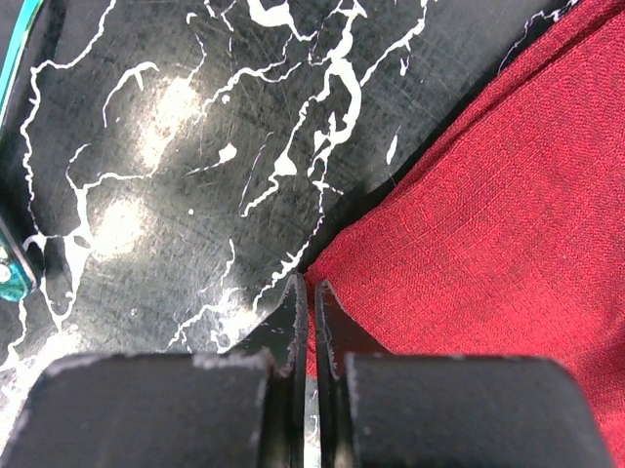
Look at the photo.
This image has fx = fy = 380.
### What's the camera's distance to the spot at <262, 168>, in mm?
It's roughly 139 mm from the lens.

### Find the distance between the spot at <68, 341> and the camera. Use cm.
16 cm or so.

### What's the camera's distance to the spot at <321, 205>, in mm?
Depth: 144 mm.

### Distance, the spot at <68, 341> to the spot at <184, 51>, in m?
Around 0.12 m, point to point.

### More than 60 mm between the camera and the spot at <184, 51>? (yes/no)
Yes.

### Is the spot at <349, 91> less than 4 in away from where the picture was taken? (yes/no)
No.

